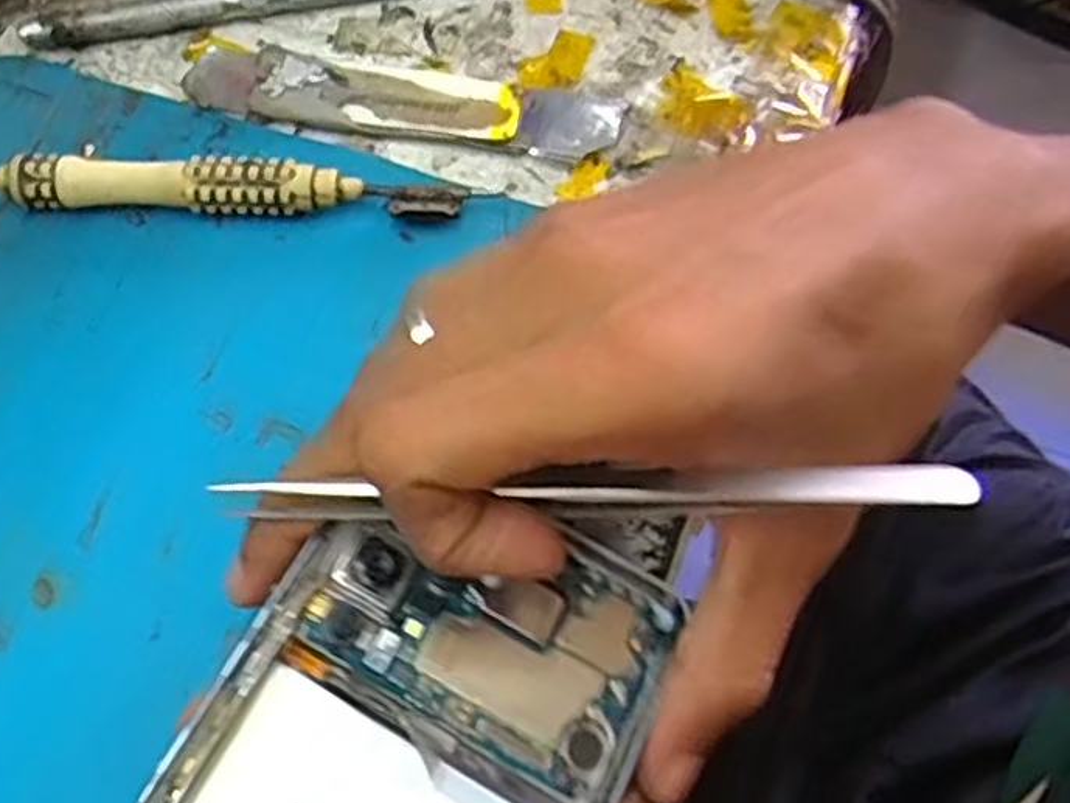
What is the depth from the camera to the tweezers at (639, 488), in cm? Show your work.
Edges: (209, 492), (975, 478)
Real size across the line of sight ≈ 13.7 cm
Size in the image = √((975 − 209)² + (492 − 478)²) = 766 px
Focal length ≈ 980 px
Depth = focal length × real size ÷ size in the image = 980 × 13.7 ÷ 766 = 17.5 cm
